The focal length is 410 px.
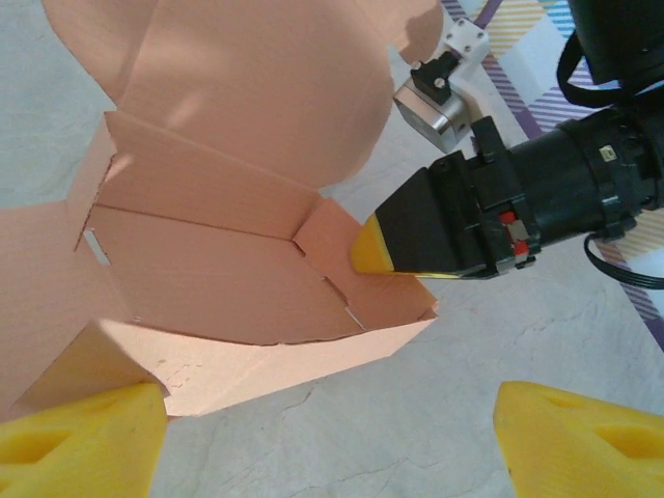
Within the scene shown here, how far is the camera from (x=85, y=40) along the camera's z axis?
13.2 centimetres

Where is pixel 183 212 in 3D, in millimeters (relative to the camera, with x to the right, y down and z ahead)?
(-69, -18, 196)

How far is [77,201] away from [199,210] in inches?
2.48

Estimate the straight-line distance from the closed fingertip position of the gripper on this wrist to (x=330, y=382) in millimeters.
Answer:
210

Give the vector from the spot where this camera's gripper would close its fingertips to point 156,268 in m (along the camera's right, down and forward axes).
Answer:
(-0.069, -0.028, 0.070)

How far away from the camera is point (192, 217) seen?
202mm

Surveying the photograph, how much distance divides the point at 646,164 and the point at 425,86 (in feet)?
0.372

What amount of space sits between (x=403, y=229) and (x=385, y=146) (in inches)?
8.66

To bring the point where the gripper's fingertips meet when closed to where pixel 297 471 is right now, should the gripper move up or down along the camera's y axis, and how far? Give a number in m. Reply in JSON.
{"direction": "down", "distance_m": 0.107}

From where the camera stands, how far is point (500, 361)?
1.223 ft

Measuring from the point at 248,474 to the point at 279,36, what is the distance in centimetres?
24.3

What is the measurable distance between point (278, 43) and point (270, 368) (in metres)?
0.140

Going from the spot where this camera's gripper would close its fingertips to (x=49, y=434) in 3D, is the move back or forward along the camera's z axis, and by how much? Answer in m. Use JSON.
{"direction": "back", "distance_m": 0.023}

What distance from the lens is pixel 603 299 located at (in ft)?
1.582

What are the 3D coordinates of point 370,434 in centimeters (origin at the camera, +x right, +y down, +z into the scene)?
(3.2, 13.2, 29.1)

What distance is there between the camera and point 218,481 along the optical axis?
23.9cm

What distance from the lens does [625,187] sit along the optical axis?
0.597 ft

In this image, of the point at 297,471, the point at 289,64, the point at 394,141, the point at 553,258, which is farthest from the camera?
the point at 553,258

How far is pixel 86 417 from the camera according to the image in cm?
7.3

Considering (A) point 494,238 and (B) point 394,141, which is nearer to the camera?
(A) point 494,238

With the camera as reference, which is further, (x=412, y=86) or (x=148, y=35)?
(x=412, y=86)

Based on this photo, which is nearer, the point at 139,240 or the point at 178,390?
the point at 178,390

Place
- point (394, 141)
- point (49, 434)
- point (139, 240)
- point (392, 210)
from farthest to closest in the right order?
point (394, 141)
point (392, 210)
point (139, 240)
point (49, 434)

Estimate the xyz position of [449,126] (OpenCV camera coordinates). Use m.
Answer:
(0.072, -0.072, 0.236)

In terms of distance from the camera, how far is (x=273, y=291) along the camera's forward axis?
0.701 ft

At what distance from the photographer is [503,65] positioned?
0.622 metres

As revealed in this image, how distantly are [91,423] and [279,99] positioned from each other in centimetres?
16.4
